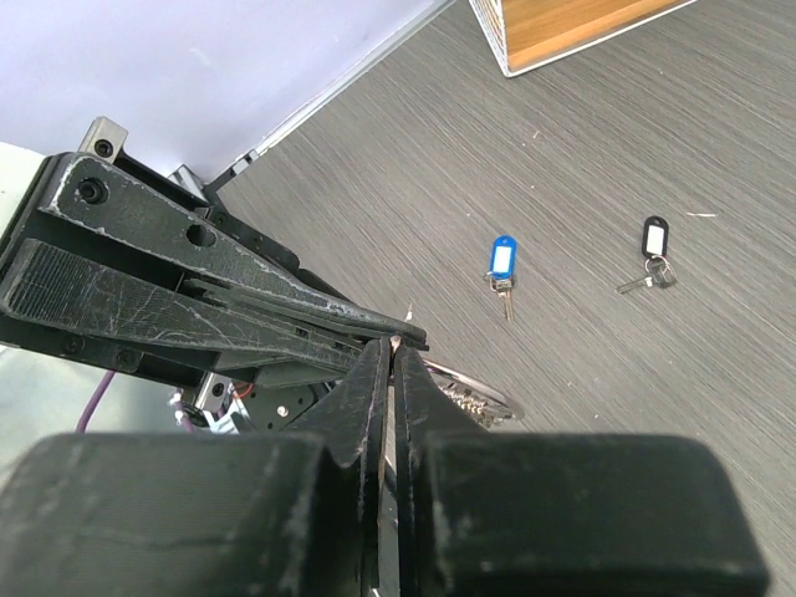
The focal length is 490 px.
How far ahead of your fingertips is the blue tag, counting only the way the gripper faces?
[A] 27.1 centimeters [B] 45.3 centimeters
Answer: [A]
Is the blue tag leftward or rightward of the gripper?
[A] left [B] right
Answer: [B]
